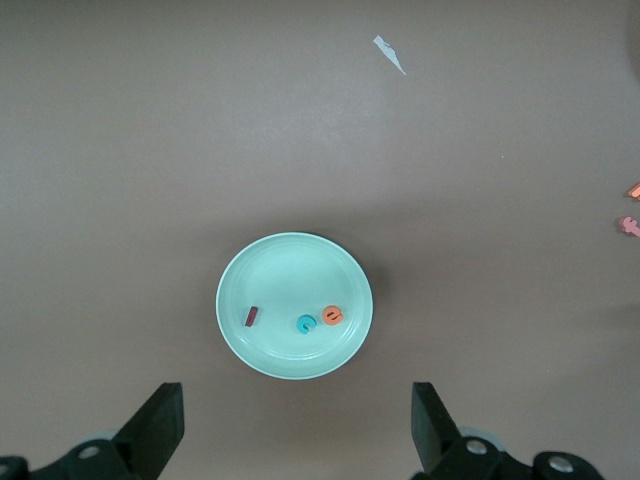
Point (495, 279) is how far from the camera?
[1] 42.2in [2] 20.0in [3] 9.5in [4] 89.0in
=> 2
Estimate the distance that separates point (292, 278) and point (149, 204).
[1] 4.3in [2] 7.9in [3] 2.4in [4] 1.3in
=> 2
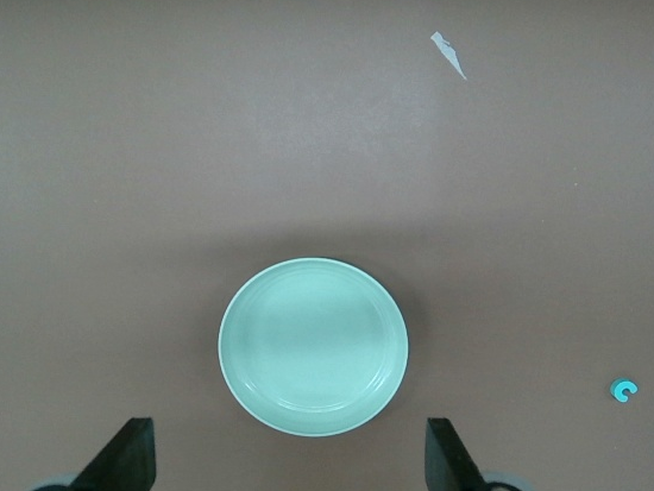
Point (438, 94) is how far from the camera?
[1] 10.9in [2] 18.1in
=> 2
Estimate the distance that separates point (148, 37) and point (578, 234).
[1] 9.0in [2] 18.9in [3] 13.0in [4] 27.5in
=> 2
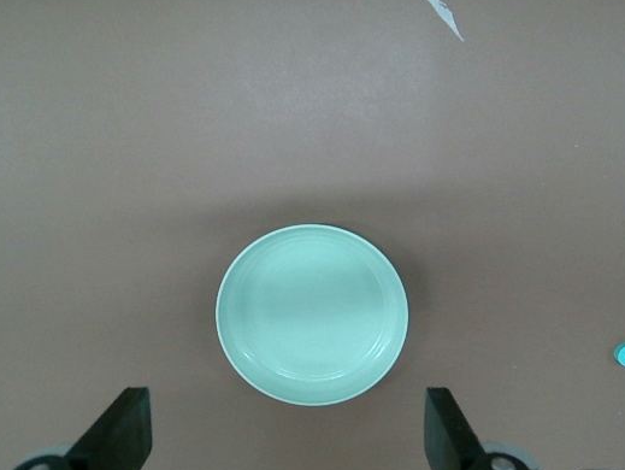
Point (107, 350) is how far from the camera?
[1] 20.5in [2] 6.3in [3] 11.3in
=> 1
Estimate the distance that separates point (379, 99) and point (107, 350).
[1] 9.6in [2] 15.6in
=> 2
